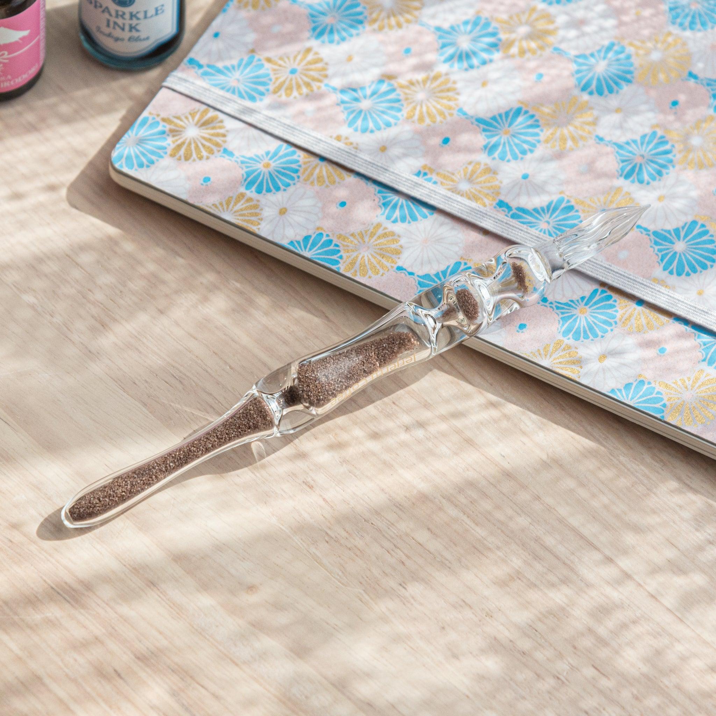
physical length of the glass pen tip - 2.6 cm
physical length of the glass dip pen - 16.1 cm
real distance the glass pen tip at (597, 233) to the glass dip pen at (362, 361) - 6.8 cm
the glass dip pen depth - 29.8 cm
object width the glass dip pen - 1.1 cm
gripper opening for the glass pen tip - 0.9 cm
